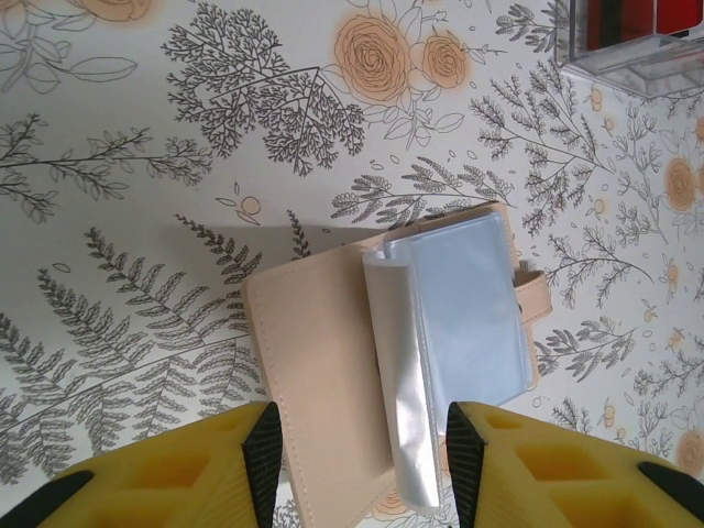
Q: For this image, determine the depth of the surface at (416, 243). Measure in metres. Round it. Reply in plain English.
A: 0.20 m or so.
Q: camera to the surface at (580, 439) distance pls
Measure in metres. Round it. Reply in plain English.
A: 0.07 m or so.
Q: Please estimate how far the surface at (396, 472) lies from the surface at (580, 439). Measure in metres. Round it. Reply in plain English.
A: I get 0.12 m.
Q: For this image, is the surface at (216, 239) less than 0.4 m away from the camera?
A: Yes.
Q: Looking at this photo, what's the depth of the surface at (215, 281)? Measure in metres. Round it. Reply in plain English.
A: The depth is 0.16 m.
Q: Find the distance between the surface at (396, 472) and the camera. Measure in metres. Round it. Reply in plain English.
A: Estimated at 0.18 m.
Q: How far is the surface at (327, 108) from where the picture was taken? Measure in metres. Round it. Reply in plain English.
A: I'd say 0.19 m.
